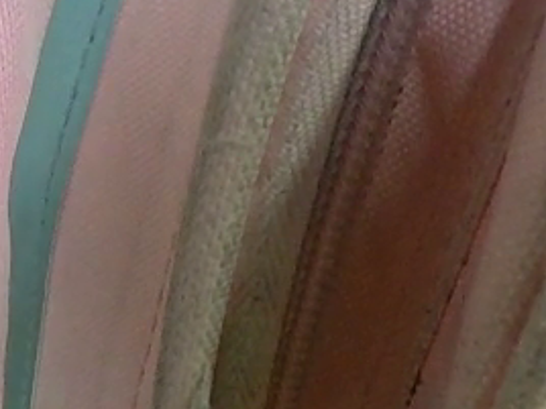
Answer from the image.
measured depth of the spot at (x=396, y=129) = 0.09 m
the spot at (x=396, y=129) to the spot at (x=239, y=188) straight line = 0.02 m
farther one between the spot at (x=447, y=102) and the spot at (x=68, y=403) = the spot at (x=68, y=403)
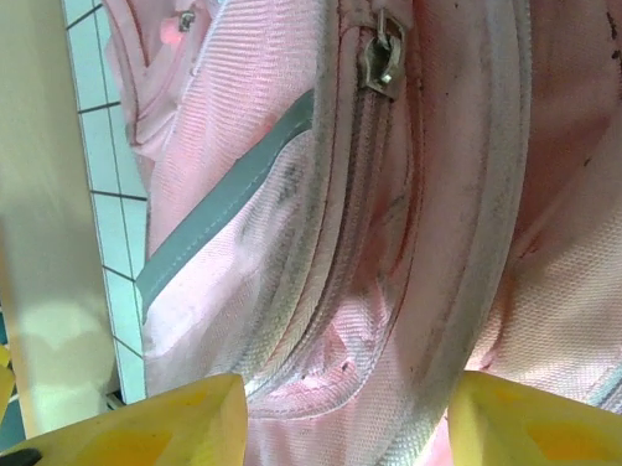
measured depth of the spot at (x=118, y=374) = 0.70 m
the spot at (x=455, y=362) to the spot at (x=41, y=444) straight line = 0.07 m
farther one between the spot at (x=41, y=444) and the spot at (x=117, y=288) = the spot at (x=117, y=288)
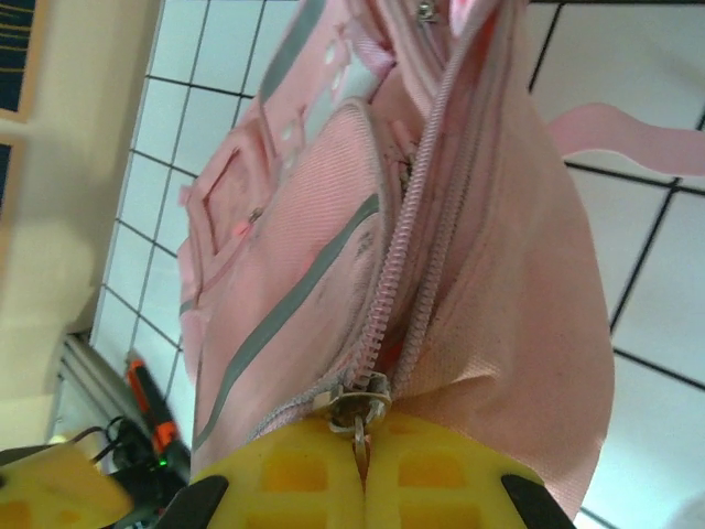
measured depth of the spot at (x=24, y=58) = 0.53 m
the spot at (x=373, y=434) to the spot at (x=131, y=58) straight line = 0.70 m
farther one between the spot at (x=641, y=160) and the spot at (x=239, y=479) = the spot at (x=641, y=160)
